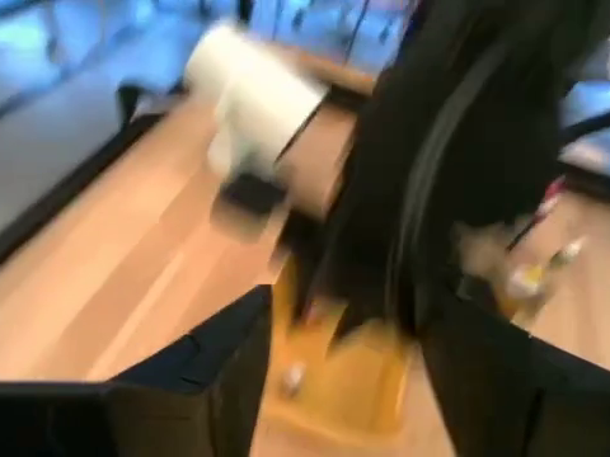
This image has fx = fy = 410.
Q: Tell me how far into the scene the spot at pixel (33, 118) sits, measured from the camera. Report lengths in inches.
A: Around 71.0 inches
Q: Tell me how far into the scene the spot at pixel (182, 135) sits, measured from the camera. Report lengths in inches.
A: Around 23.7 inches
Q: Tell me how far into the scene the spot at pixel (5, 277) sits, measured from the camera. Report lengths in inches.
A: Around 16.2 inches
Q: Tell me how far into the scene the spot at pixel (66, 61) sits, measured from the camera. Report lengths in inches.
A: Around 84.0 inches
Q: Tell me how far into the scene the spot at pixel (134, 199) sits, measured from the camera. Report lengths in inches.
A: Around 20.0 inches
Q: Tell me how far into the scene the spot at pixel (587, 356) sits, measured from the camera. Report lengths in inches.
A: Around 18.5 inches
